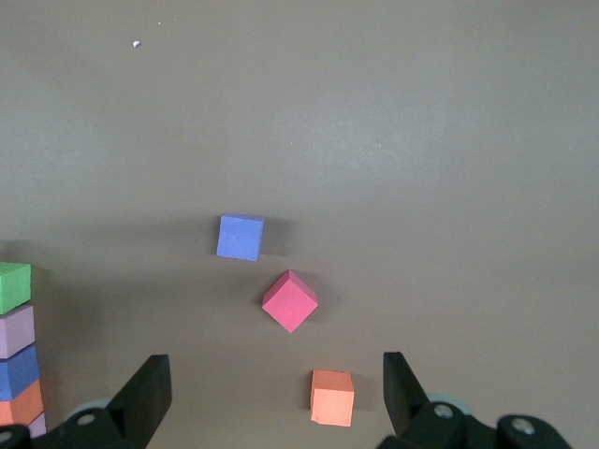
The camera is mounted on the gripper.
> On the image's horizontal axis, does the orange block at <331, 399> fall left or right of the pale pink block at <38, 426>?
right
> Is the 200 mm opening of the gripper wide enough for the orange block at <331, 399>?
Yes.
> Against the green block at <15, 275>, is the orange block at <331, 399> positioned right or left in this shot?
right
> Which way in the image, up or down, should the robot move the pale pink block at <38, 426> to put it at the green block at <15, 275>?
up
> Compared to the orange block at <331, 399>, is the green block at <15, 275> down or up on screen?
up
